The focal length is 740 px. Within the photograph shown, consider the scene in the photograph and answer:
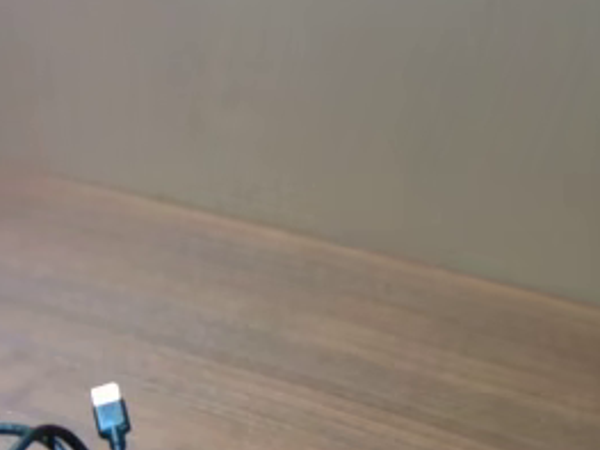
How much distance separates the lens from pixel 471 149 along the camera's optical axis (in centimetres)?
61.3

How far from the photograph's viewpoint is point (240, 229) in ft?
2.401

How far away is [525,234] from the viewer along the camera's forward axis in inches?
23.97

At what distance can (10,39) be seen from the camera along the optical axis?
83.4cm

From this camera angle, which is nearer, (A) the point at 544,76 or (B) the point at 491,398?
(B) the point at 491,398

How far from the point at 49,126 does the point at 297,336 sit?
43.7cm

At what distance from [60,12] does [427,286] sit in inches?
17.68

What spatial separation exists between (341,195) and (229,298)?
0.519 feet

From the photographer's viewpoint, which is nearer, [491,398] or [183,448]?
[183,448]

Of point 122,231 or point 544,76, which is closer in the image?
point 544,76

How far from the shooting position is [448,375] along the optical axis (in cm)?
48.5

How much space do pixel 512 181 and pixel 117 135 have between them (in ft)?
1.340

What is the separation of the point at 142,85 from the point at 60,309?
0.913ft

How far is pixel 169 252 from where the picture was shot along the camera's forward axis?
26.50 inches

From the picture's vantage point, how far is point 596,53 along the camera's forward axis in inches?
21.23

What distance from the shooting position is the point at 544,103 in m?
0.571

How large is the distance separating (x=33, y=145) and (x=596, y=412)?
0.657 m

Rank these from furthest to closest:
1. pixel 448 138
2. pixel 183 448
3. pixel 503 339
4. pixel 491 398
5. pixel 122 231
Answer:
pixel 122 231 → pixel 448 138 → pixel 503 339 → pixel 491 398 → pixel 183 448

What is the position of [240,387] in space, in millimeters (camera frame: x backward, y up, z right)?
(-474, -102, -35)

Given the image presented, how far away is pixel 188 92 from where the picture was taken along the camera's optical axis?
2.438ft

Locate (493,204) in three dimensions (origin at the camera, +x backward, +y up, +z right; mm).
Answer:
(-617, 18, 165)

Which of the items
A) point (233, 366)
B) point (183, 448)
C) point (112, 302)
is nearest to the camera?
point (183, 448)

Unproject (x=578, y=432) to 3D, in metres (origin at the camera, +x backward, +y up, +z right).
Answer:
(-0.423, -0.127, 0.170)
